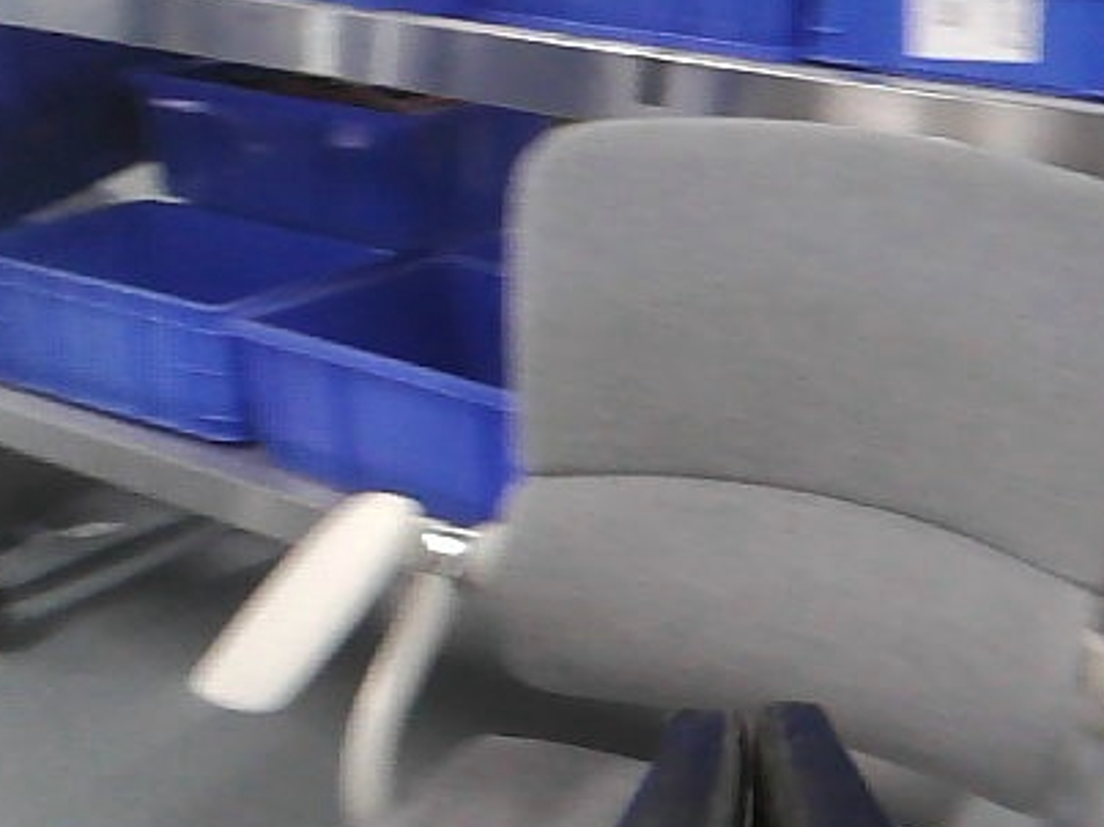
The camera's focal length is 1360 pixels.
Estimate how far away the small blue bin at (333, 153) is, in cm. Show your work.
Physical size ≈ 17.4 cm
Edges: (321, 230), (341, 103)
Size in the image = √((341 - 321)² + (230 - 103)²) = 129 px
Depth = focal length · physical size / size in the image = 1360 · 17.4 / 129 = 183.4 cm
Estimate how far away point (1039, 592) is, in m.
0.870
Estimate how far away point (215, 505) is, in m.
1.470
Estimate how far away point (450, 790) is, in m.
0.929
